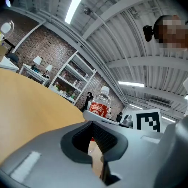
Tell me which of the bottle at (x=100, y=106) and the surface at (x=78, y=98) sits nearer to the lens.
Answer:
The bottle at (x=100, y=106).
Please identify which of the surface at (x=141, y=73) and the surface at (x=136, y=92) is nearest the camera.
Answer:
The surface at (x=141, y=73).
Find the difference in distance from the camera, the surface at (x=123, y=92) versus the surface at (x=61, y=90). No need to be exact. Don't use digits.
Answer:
Two hundred ninety-five centimetres.
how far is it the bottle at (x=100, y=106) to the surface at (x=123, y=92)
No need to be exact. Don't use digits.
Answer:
Five hundred three centimetres.
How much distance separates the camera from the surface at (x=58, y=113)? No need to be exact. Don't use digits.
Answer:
Thirty-five centimetres.
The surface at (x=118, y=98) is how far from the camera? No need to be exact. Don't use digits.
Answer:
Four hundred seventy-two centimetres.
